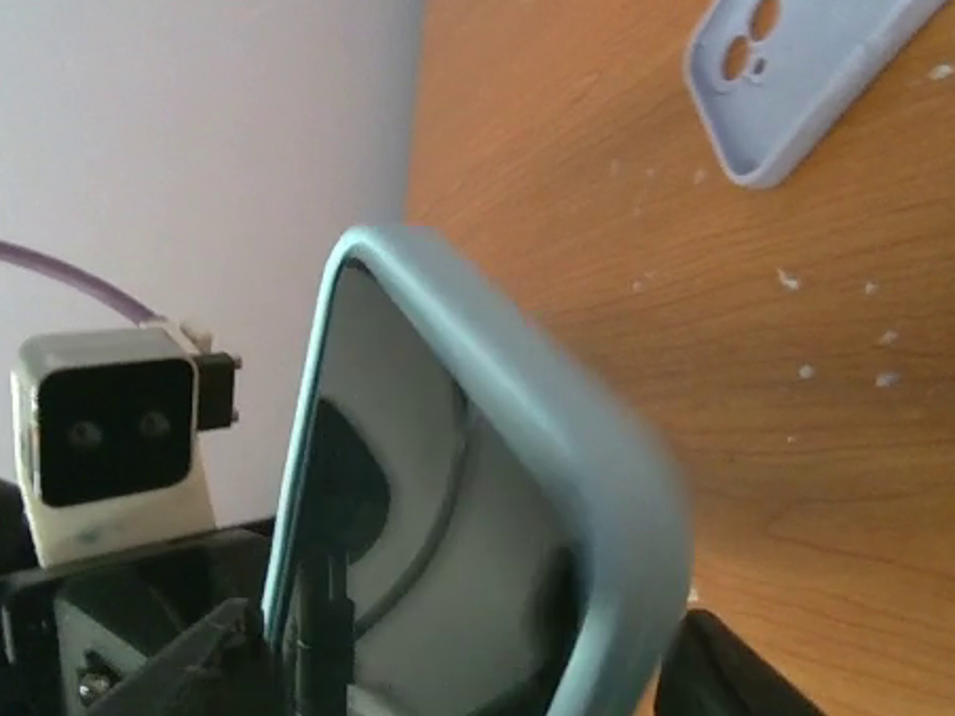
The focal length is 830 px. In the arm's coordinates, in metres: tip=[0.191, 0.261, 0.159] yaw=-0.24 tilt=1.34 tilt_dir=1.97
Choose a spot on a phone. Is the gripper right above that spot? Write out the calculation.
Phone: at (480, 488)
Spot straight below the gripper: (478, 638)
Gap right in the image ≈ 0.009 m
Gap up in the image ≈ 0.015 m
Image right, in the arm's axes = (cos(yaw), sin(yaw)) = (cos(-0.24), sin(-0.24)) = (0.971, -0.238)
Image up, in the arm's axes = (-sin(yaw), cos(yaw)) = (0.238, 0.971)
Move = gap right · image right + gap up · image up = 0.009 · (0.971, -0.238) + 0.015 · (0.238, 0.971) = (0.012, 0.012) m
Target = tip + move = (0.191, 0.261) + (0.012, 0.012) = (0.203, 0.273) m
Distance to move = √(0.012² + 0.012²) = 0.017 m
Lined up (within 0.02 m)? 0.017 < 0.02, so yes
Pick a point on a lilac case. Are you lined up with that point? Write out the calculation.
Lilac case: at (882, 3)
Spot straight below the gripper: (478, 638)
Gap right in the image ≈ -0.027 m (measured parallel to the ground, though from here the point appears right of the landing spot)
Gap up in the image ≈ 0.180 m
Image right, in the arm's axes = (cos(yaw), sin(yaw)) = (cos(-0.24), sin(-0.24)) = (0.971, -0.238)
Image up, in the arm's axes = (-sin(yaw), cos(yaw)) = (0.238, 0.971)
Move = gap right · image right + gap up · image up = -0.027 · (0.971, -0.238) + 0.180 · (0.238, 0.971) = (0.017, 0.181) m
Target = tip + move = (0.191, 0.261) + (0.017, 0.181) = (0.208, 0.442) m
Distance to move = √(0.017² + 0.181²) = 0.182 m
Lined up (within 0.02 m)? 0.182 ≥ 0.02, so no
